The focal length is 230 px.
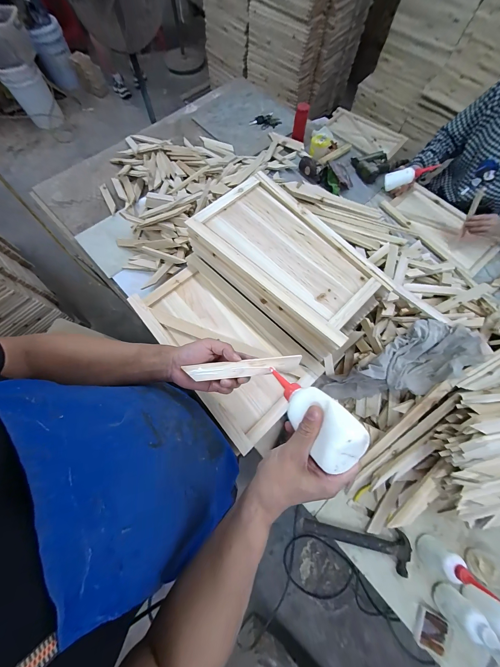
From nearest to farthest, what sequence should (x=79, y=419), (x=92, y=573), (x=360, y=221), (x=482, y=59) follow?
(x=92, y=573)
(x=79, y=419)
(x=360, y=221)
(x=482, y=59)

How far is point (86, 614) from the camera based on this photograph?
0.522 feet

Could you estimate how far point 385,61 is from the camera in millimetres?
1432

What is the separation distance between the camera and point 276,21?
1.32 metres

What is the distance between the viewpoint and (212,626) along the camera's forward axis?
236 millimetres

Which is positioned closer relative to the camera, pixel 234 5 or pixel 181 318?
pixel 181 318

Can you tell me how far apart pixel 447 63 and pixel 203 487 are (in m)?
2.37

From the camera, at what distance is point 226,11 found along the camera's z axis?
1.47 m

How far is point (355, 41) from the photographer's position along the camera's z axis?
147.8 cm

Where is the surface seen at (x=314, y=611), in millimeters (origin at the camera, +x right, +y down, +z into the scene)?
(296, 1267, 1025)

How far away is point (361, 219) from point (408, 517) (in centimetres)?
92.3

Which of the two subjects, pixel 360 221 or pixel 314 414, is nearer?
pixel 314 414

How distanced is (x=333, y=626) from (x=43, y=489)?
1.55 meters

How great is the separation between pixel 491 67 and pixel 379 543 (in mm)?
2300

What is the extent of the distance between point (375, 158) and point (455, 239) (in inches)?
19.19

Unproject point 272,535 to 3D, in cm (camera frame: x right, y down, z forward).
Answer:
(11.4, 99.3, 111.5)

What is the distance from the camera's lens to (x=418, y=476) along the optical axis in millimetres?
622

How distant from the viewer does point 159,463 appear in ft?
0.90

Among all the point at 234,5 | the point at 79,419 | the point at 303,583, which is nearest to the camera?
the point at 79,419

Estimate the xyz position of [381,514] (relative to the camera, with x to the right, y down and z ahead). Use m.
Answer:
(0.349, 0.479, 0.597)

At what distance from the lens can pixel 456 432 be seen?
0.56 meters

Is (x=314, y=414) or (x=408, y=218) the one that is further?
(x=408, y=218)

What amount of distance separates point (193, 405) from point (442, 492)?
675 mm
